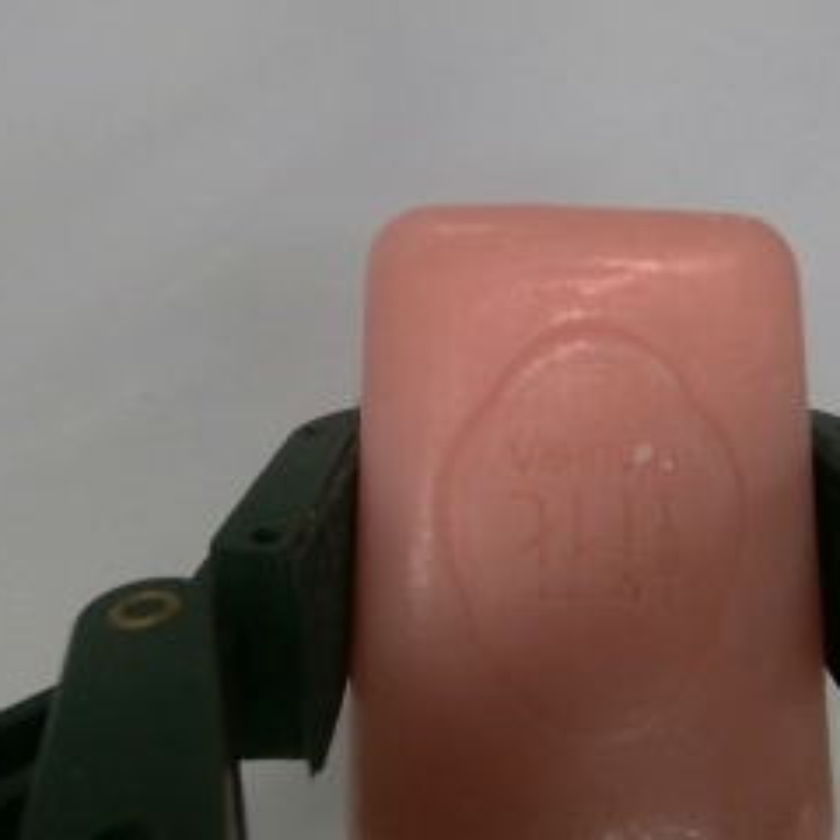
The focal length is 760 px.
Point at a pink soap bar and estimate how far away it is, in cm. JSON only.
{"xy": [586, 642], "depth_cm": 7.7}
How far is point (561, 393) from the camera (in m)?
0.080
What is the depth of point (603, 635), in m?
0.077
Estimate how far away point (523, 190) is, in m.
0.166
